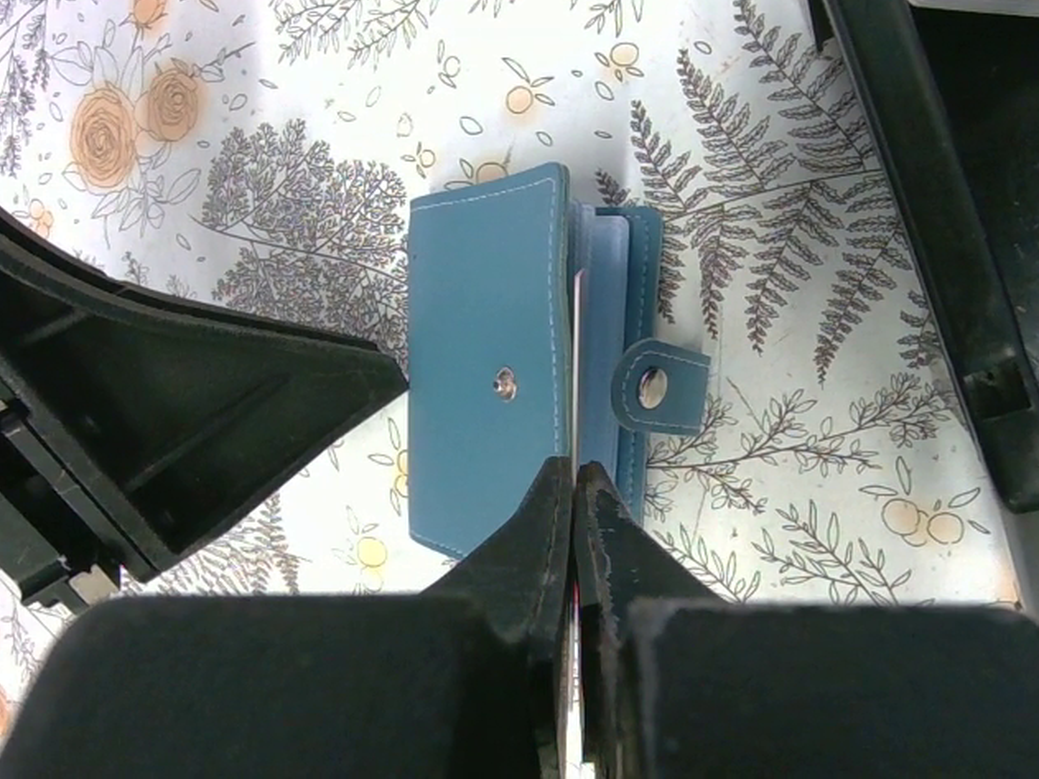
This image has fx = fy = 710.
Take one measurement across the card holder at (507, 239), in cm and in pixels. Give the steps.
Real size ≈ 8.4 cm
Edge pixels: (410, 359), (707, 359)
Size in pixels = 707 - 410 = 297 px
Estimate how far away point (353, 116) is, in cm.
23.4
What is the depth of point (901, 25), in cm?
10.2
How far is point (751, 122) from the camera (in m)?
0.186
